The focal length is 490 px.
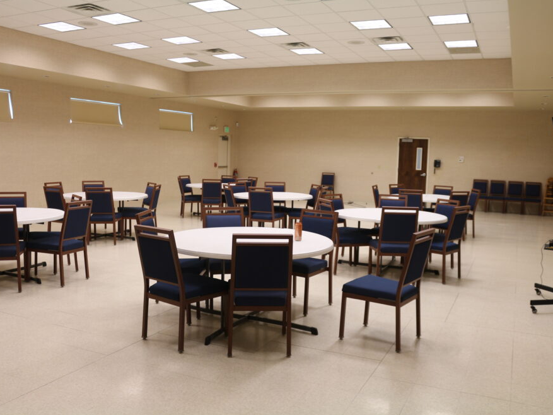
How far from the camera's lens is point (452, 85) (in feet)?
35.7

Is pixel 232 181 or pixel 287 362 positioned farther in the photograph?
pixel 232 181

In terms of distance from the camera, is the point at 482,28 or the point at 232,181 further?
the point at 232,181

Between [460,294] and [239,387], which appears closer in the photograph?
[239,387]

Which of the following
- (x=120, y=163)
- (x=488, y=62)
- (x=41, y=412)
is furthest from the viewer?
(x=120, y=163)

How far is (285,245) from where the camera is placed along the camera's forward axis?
351 centimetres

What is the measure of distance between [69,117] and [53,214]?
7.03 meters

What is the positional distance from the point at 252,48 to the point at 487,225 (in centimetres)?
678

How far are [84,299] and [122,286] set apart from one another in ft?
1.88

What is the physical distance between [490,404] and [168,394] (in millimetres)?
2007

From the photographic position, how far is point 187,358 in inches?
144

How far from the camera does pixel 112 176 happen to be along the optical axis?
533 inches

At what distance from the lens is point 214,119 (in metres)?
17.4

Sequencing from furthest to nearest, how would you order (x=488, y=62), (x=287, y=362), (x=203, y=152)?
1. (x=203, y=152)
2. (x=488, y=62)
3. (x=287, y=362)

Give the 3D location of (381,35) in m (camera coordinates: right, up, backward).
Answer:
(1.86, 3.05, -8.68)

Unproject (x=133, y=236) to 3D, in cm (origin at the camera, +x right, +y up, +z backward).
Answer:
(-254, -52, -875)

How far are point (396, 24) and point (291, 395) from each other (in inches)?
261

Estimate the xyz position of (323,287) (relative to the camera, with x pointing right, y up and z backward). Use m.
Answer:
(0.54, -0.93, -5.72)

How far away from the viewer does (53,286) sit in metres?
5.49

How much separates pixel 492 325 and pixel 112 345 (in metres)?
3.35

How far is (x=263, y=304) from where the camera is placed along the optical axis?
3.60m

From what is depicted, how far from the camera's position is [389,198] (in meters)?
8.10

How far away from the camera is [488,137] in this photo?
15.2 m
